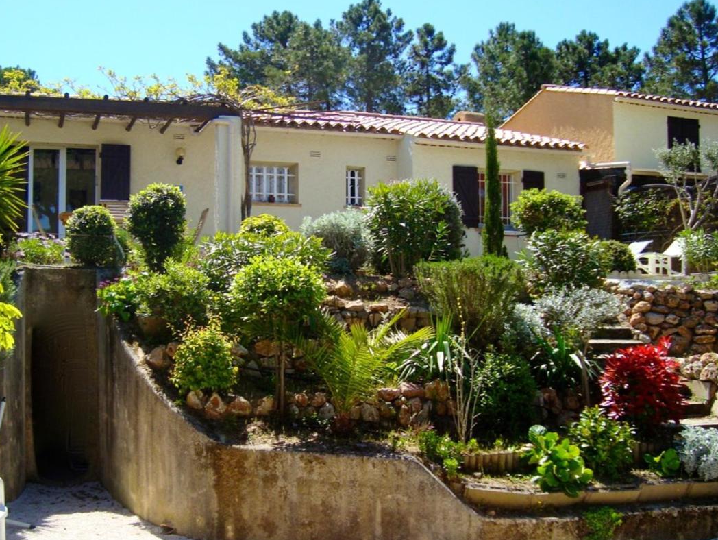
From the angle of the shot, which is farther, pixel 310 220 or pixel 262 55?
pixel 262 55

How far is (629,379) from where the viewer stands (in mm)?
9731

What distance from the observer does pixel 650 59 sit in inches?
1408

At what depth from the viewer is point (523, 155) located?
62.6 ft

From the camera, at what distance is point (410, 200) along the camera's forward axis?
42.1 feet

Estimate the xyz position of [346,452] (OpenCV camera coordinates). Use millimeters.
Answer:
(-129, 1854, 8387)

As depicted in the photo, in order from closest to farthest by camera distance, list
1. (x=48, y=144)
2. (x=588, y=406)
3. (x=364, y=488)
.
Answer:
(x=364, y=488) → (x=588, y=406) → (x=48, y=144)

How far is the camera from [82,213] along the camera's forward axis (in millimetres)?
12357

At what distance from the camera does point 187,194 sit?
16.2 meters

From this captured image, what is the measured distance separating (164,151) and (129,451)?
768 centimetres

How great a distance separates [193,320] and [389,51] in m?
29.3

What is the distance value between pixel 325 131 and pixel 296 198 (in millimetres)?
1506

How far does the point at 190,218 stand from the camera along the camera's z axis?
52.3 feet

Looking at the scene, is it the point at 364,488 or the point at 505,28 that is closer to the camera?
the point at 364,488

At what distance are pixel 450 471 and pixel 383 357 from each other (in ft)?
4.65

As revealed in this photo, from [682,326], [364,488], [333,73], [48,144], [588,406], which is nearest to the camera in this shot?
[364,488]

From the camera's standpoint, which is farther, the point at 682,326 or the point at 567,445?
the point at 682,326

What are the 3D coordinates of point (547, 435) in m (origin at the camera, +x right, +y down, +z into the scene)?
(2.02, 1.77, 8.90)

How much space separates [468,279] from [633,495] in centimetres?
330

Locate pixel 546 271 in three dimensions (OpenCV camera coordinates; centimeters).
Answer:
(289, 3, 1285)

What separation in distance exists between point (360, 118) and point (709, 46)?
68.7 feet

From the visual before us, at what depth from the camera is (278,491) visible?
8295mm

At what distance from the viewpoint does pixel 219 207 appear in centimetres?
1531
